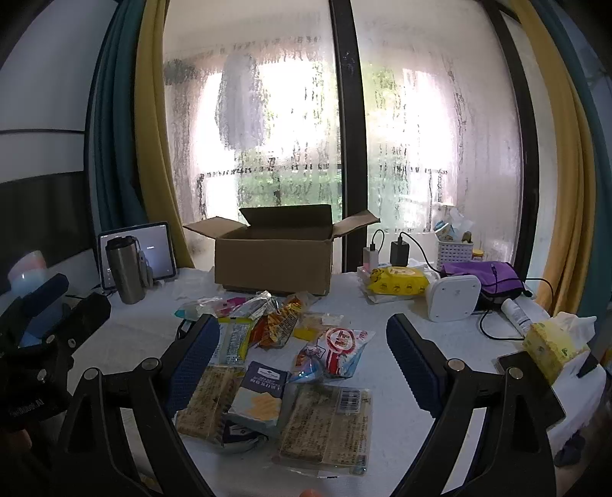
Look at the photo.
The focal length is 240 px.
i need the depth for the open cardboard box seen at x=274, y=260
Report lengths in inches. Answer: 19.8 inches.
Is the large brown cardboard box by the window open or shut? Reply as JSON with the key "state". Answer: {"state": "open"}
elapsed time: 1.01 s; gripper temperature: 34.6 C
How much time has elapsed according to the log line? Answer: The elapsed time is 1.01 s.
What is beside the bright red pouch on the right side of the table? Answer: The pouch on the right side of the table is purple, not red, and a white rounded device sits beside it.
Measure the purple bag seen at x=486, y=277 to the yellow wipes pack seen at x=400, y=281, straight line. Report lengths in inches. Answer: 8.2 inches.
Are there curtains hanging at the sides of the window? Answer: Yes, curtains hang on both sides of the window.
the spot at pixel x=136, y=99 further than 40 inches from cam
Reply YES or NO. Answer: NO.
